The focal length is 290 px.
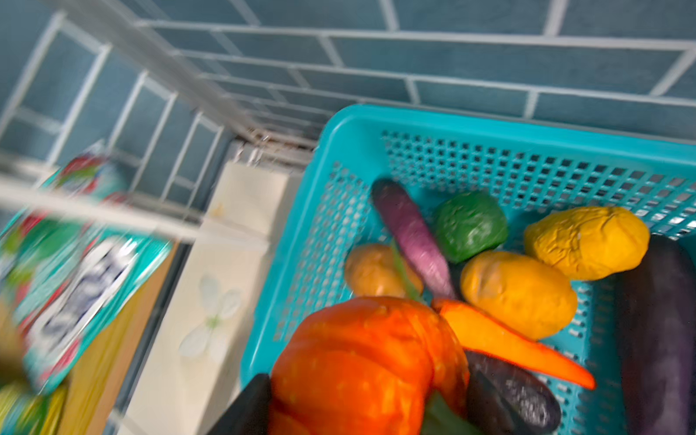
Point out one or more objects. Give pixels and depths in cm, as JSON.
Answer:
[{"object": "teal basket", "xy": [437, 123], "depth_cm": 24.1}, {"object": "orange pumpkin", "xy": [360, 361], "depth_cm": 7.2}]

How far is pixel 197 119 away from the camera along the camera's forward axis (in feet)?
1.502

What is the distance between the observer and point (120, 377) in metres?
0.242

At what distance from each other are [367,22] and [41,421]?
35.7cm

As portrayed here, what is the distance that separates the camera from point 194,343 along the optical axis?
1.377 feet

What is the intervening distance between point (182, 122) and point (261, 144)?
0.369 ft

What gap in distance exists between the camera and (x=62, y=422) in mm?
240

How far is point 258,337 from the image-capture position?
25.7cm

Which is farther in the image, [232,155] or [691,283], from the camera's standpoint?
[232,155]

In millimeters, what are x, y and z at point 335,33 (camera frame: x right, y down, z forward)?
(-9, -131, 226)

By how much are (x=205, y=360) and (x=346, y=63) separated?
0.387 meters

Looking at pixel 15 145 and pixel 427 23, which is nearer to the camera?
pixel 427 23

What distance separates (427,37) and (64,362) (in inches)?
13.40

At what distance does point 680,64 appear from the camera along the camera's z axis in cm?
14.3

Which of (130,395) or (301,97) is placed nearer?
(301,97)

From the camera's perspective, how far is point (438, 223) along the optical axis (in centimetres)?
27.0

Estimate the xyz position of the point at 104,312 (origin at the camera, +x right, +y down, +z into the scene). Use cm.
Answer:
(-18.2, 6.7, 23.2)

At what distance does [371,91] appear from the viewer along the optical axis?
28.1 cm
